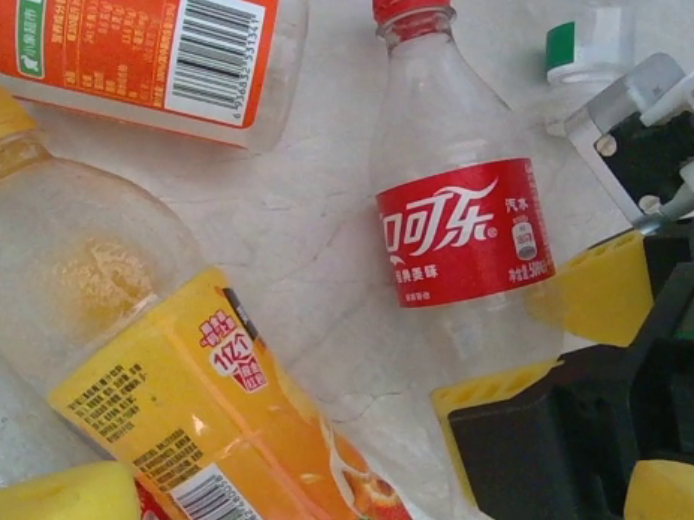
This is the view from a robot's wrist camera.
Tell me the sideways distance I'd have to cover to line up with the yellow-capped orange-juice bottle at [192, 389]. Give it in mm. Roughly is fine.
Left by 51 millimetres

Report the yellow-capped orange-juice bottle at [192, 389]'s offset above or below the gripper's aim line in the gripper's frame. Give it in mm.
Down by 27 millimetres

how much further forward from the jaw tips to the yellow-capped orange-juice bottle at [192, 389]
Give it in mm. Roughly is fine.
62 millimetres

